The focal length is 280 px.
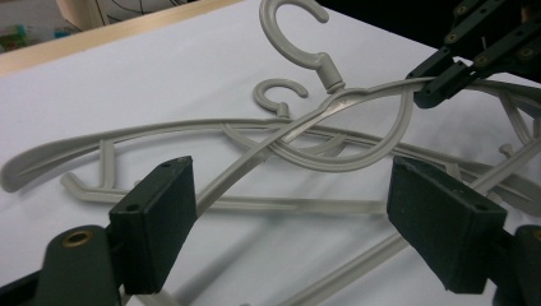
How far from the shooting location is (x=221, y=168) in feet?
0.798

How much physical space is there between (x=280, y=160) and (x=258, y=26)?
28.7 centimetres

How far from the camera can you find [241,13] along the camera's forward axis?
0.476m

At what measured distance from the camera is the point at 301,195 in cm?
23.4

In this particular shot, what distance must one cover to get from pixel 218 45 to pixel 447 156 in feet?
1.035

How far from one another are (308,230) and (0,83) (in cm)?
35.0

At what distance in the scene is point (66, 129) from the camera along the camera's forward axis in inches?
10.12

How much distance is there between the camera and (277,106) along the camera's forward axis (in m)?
0.298

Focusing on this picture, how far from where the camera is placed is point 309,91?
1.103 feet

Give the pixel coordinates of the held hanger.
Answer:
(306, 128)

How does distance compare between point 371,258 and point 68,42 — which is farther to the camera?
point 68,42

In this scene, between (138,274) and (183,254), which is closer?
(138,274)

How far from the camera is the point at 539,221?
0.769ft

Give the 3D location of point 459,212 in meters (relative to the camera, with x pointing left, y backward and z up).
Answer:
(-0.048, -0.070, -0.015)

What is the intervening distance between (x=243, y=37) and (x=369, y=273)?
0.358m

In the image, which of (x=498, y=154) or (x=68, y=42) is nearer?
(x=498, y=154)

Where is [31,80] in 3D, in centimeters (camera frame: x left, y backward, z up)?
(26.1, -30.0, 7.9)

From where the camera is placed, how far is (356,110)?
0.320 metres
